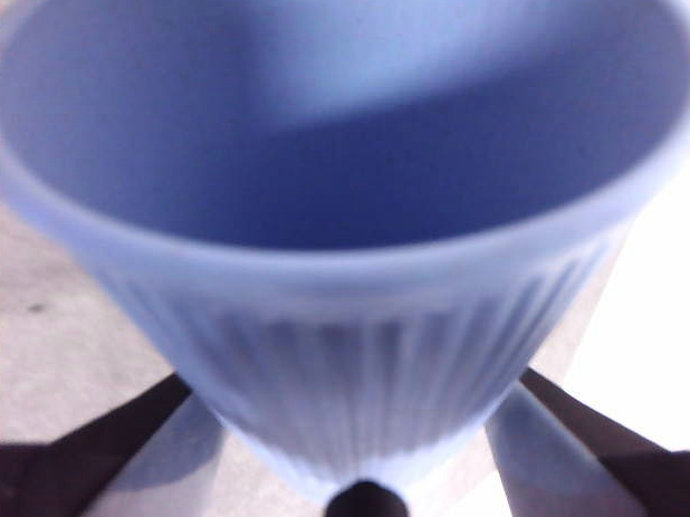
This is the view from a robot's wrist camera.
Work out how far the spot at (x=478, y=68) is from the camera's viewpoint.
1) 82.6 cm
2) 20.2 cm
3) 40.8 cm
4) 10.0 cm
4)

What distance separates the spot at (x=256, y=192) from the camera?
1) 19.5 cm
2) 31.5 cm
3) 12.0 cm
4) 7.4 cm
3)

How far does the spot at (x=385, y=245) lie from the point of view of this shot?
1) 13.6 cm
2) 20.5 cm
1)

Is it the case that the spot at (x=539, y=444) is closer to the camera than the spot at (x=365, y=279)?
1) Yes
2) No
2)

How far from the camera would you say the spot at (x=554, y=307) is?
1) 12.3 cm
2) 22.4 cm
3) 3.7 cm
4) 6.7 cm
4)

